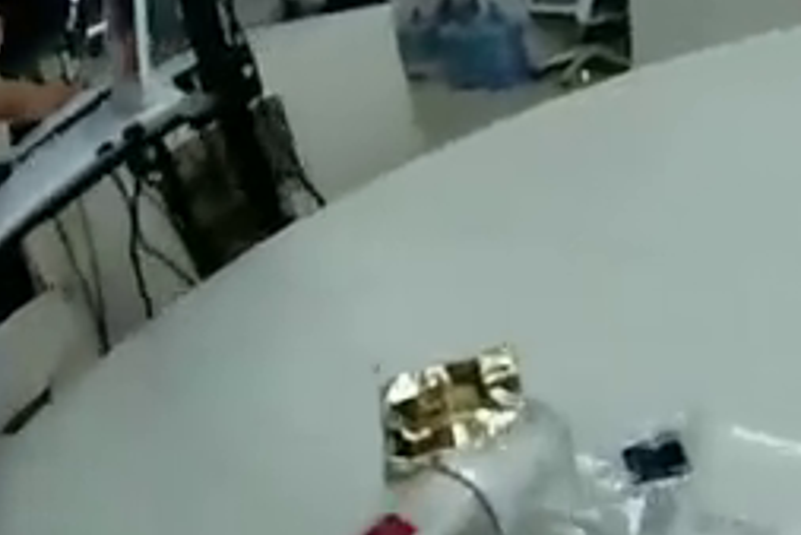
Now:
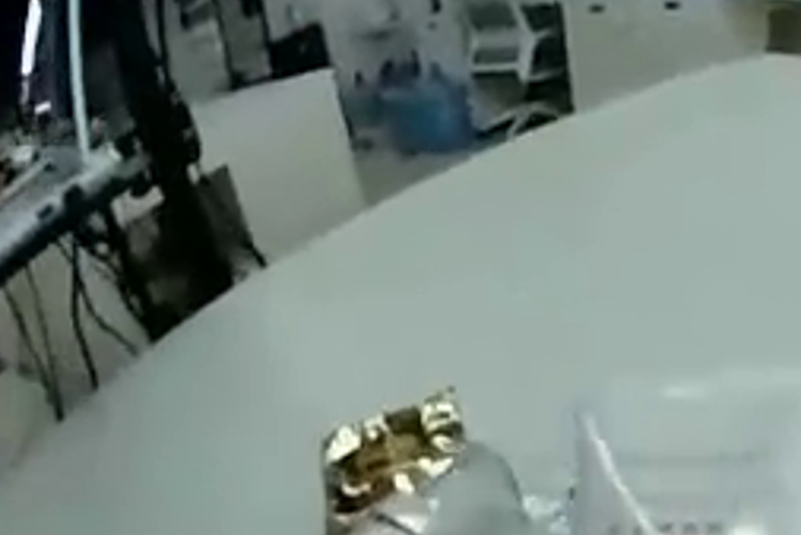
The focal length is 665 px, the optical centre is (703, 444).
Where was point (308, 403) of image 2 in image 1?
[363, 345]
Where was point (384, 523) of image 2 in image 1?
[445, 473]
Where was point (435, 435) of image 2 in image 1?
[493, 387]
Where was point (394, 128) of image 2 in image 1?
[449, 63]
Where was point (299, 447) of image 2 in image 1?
[356, 391]
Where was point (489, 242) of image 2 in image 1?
[548, 197]
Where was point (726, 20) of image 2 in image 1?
out of view
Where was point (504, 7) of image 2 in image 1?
out of view
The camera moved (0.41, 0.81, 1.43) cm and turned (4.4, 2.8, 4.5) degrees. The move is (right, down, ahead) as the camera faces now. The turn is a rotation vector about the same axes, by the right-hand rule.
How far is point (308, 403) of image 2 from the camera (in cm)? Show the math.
Match in image 1: (363, 345)
Lens distortion: too large to triangulate
Estimated depth ~ 27.7 cm
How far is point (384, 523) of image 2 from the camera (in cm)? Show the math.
Match in image 1: (445, 473)
Lens distortion: too large to triangulate
Estimated depth ~ 18.2 cm
